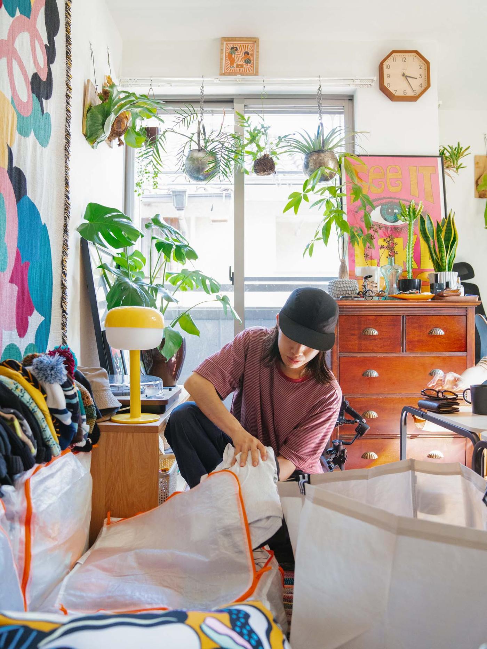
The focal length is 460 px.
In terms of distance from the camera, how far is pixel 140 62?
10.6 ft

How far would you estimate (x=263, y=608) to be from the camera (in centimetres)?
72

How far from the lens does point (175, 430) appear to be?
1.67 metres

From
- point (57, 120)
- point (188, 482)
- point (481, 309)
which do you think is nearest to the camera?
point (188, 482)

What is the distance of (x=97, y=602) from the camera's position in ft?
3.38

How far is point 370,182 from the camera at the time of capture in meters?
3.19

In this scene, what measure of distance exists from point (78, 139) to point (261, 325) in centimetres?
175

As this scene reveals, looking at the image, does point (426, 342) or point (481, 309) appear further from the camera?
point (481, 309)

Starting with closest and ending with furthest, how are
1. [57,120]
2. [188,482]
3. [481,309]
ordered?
[188,482], [57,120], [481,309]

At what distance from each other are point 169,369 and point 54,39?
1629 millimetres

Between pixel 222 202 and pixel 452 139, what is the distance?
6.14 ft

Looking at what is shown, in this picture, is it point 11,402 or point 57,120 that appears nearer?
point 11,402

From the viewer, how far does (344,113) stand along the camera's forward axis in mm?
3359

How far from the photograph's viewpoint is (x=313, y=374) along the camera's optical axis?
5.62 feet

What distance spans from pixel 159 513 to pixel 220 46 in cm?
313

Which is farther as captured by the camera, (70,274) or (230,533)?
(70,274)

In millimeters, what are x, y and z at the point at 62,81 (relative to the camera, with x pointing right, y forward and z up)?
(-800, 2037, 1074)

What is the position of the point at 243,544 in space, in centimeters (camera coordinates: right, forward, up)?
(0, 107, -51)

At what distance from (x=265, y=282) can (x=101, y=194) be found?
4.26 ft

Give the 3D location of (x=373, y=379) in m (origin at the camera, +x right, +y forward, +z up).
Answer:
(0.73, 2.59, -0.31)

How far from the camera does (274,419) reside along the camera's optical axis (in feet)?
5.70

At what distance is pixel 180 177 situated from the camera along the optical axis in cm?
340

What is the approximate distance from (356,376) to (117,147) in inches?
82.4
